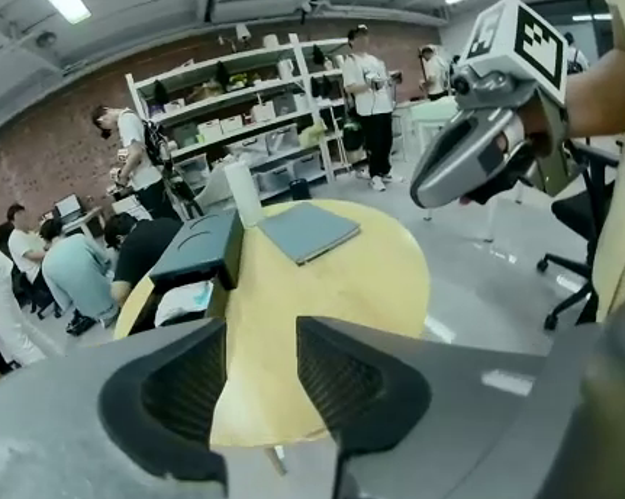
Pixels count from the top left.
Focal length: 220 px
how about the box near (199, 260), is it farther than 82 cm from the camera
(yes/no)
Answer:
no
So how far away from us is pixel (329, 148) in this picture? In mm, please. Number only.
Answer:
2813
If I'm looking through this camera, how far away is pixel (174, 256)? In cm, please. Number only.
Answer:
36.7
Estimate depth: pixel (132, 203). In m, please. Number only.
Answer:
1.864
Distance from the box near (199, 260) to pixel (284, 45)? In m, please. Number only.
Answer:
2.761
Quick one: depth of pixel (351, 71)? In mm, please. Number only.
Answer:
1776
